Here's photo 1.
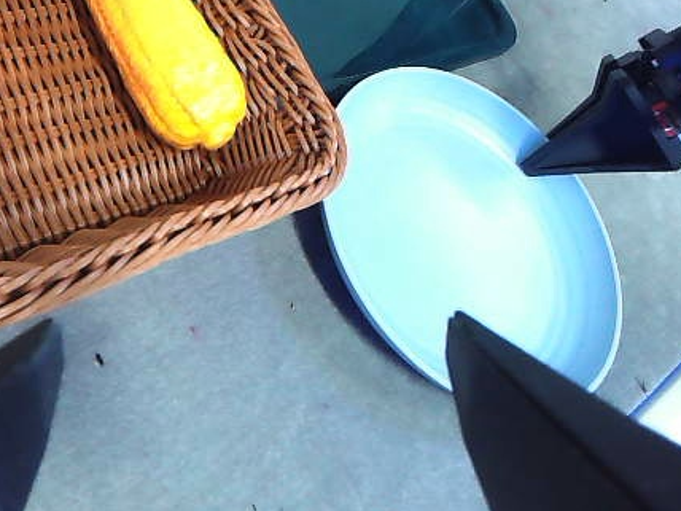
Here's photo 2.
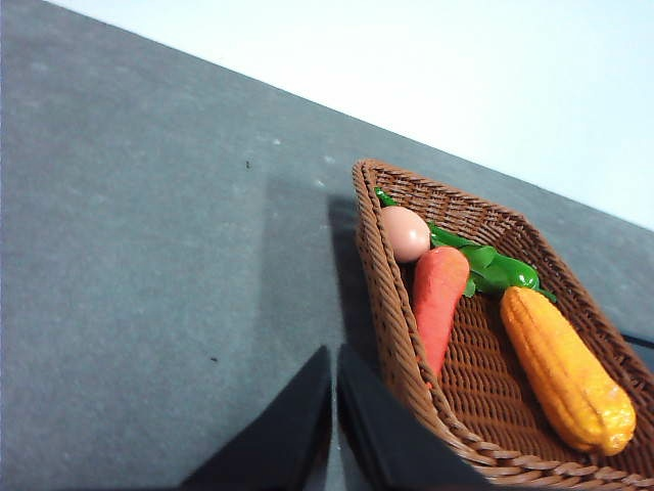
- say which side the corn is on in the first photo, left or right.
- left
